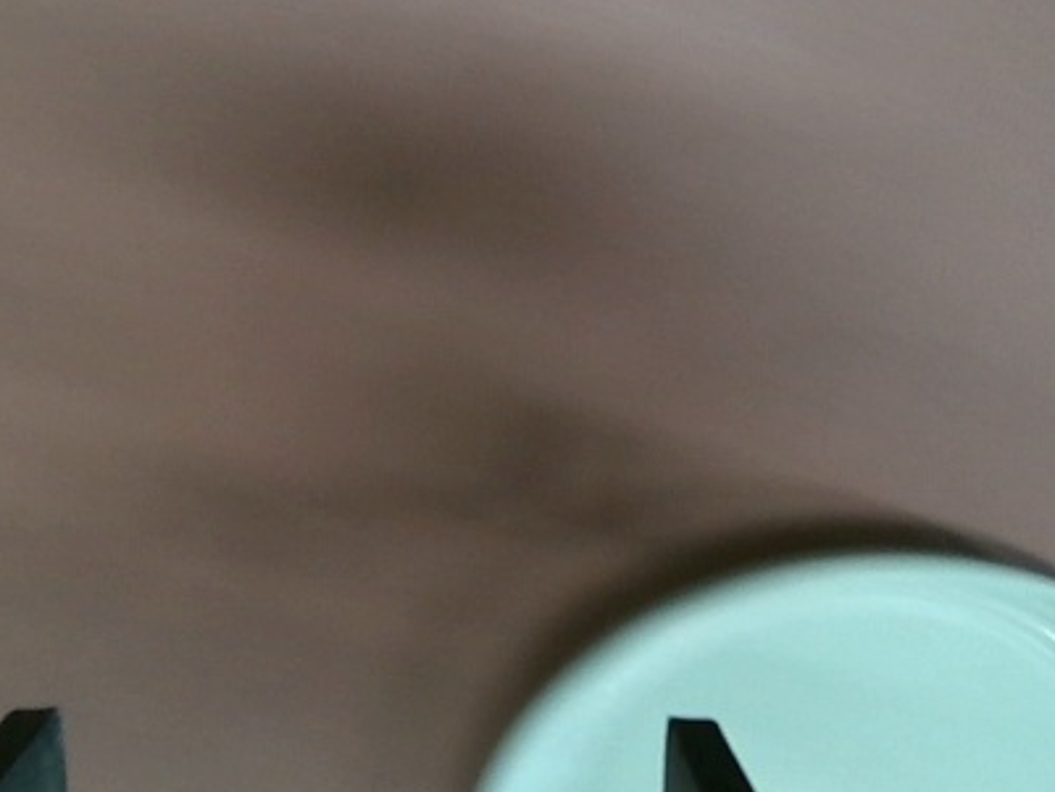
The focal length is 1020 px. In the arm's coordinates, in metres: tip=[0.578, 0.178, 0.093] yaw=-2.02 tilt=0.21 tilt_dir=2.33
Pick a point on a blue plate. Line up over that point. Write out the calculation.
Blue plate: at (969, 711)
Going straight down, the gripper lands at: (422, 483)
Offset right in the image: about 0.141 m
Offset up in the image: about -0.061 m
Image right, in the arm's axes = (cos(yaw), sin(yaw)) = (cos(-2.02), sin(-2.02)) = (-0.434, -0.901)
Image up, in the arm's axes = (-sin(yaw), cos(yaw)) = (0.901, -0.434)
Move = offset right * image right + offset up * image up = 0.141 * (-0.434, -0.901) + (-0.061) * (0.901, -0.434) = (-0.116, -0.101) m
New position = tip + move = (0.578, 0.178) + (-0.116, -0.101) = (0.462, 0.077) m
Distance to move = sqrt((-0.116)^2 + (-0.101)^2) = 0.154 m
Lined up before the move (within 0.02 m)? 0.154 >= 0.02, so no
